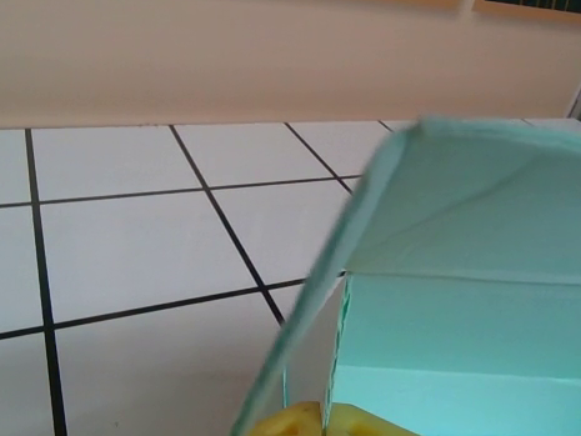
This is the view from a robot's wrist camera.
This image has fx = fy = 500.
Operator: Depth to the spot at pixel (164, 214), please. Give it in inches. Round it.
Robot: 12 in
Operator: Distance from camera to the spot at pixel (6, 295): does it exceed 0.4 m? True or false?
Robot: False
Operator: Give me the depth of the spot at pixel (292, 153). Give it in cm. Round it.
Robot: 39 cm
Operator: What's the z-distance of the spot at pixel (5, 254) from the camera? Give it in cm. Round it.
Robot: 25 cm
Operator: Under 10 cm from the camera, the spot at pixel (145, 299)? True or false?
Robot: False
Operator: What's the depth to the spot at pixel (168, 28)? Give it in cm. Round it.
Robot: 39 cm
